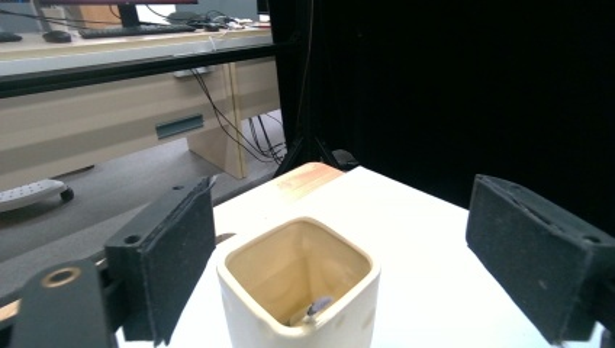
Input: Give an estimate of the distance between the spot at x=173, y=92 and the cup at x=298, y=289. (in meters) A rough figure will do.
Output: 1.26 meters.
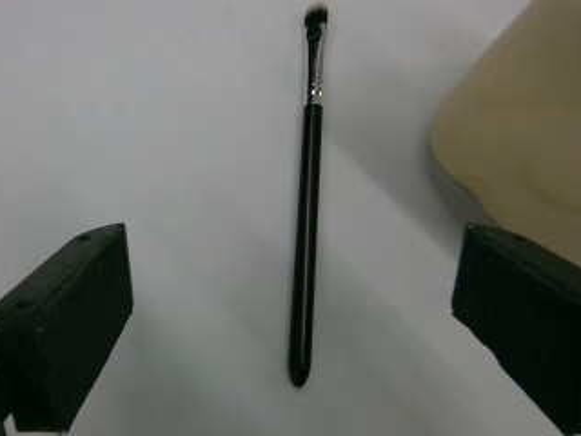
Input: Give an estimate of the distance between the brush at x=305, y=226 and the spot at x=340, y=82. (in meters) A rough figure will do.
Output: 0.07 meters.
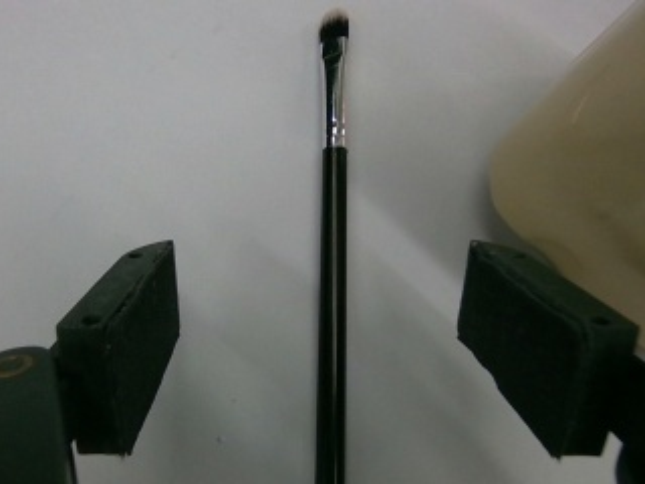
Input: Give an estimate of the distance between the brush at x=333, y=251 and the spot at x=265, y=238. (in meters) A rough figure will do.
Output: 0.02 meters.
